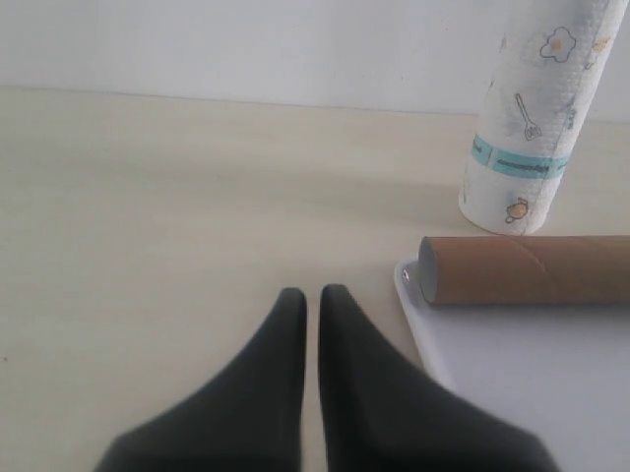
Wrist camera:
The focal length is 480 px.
The white tray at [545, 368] - up or down from the tool axis in the wrist image?
Answer:
down
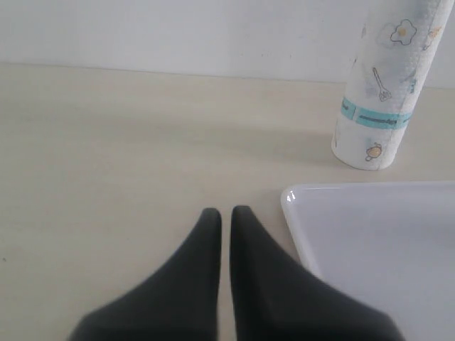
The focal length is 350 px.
The paper towel roll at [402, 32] - up or down from the tool axis in the wrist image?
Answer:
up
